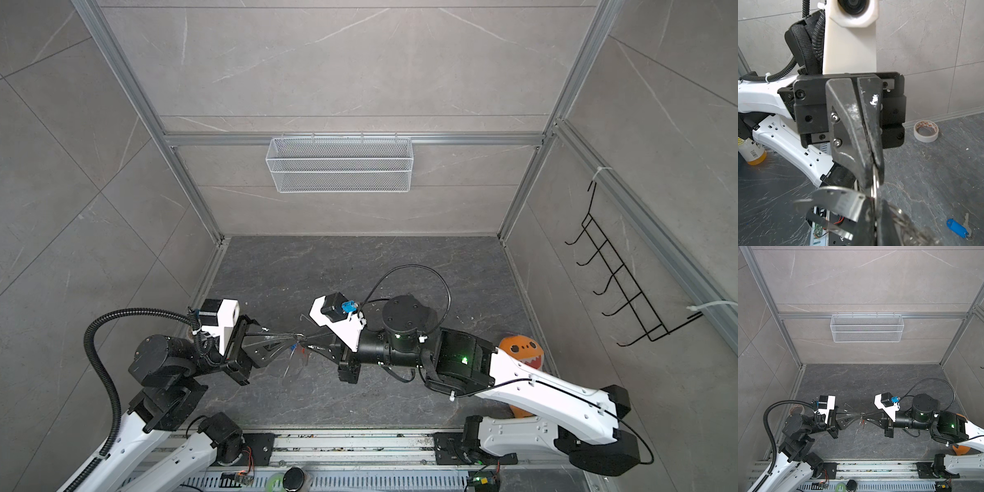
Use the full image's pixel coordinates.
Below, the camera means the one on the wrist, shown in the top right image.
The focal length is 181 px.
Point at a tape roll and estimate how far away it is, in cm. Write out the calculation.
Location: (926, 131)
Edge pixels: (913, 131), (939, 131)
Span in pixels = 939 - 913 = 26 px
Real span ≈ 9.4 cm
Distance from the camera = focal length · real span / span in pixels = 181 · 9.4 / 26 = 65.4 cm
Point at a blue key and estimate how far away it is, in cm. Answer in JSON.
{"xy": [956, 227], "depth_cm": 44.0}
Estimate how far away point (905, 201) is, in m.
0.507
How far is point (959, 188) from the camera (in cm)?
51.9
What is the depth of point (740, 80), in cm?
38.6
